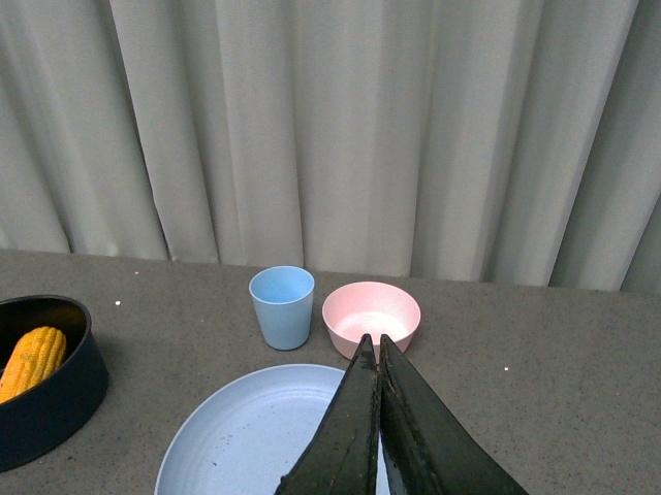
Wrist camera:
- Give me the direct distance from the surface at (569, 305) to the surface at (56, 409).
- 63.5 centimeters
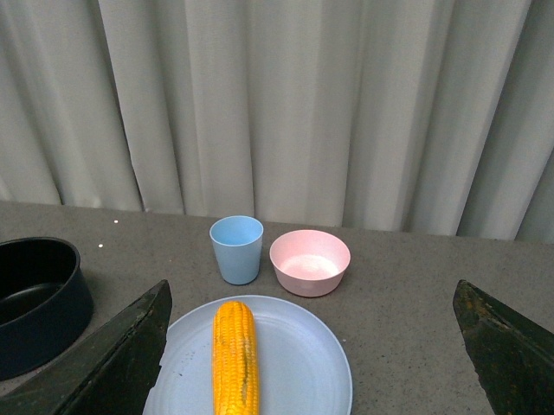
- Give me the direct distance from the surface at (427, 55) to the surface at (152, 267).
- 52.9 centimeters
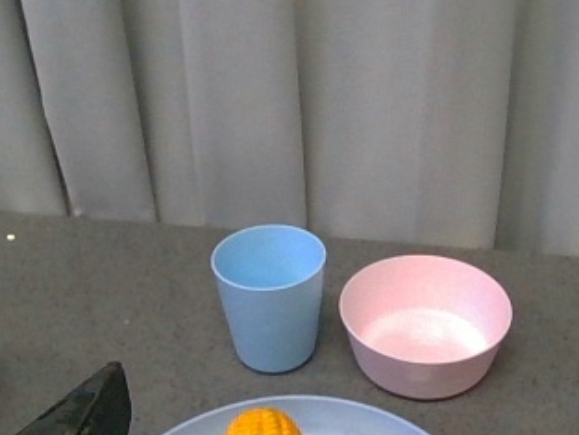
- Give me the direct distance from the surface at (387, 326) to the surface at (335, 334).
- 3.9 centimeters
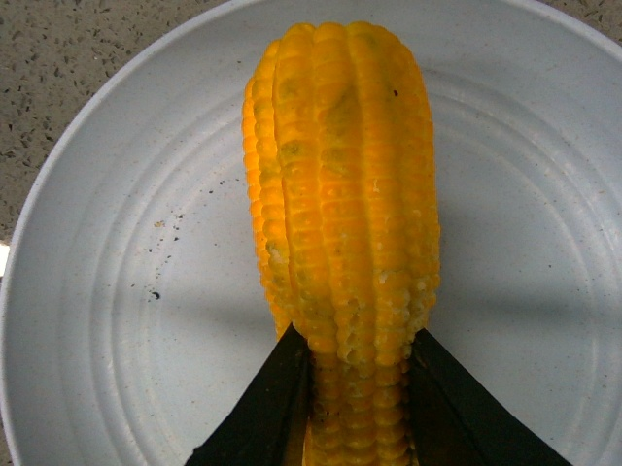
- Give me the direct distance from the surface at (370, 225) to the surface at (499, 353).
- 8.5 centimeters
